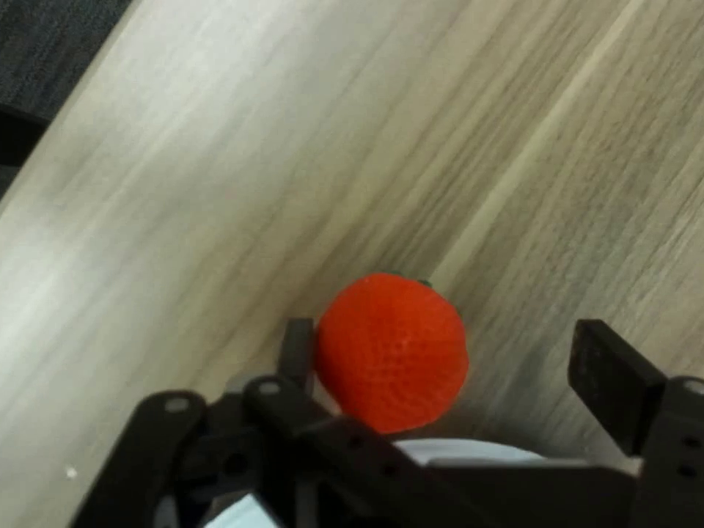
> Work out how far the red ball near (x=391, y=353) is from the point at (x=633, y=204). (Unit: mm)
It's about 114 millimetres.
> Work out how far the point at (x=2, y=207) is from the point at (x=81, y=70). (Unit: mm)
It's about 1038 millimetres.
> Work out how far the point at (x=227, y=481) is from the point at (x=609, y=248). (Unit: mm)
It's about 151 millimetres.
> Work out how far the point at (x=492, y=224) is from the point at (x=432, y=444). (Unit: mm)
It's about 75 millimetres.
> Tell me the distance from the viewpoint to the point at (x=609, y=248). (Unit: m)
The point at (x=609, y=248) sits about 0.19 metres away.
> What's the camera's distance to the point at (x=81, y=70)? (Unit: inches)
About 41 inches.
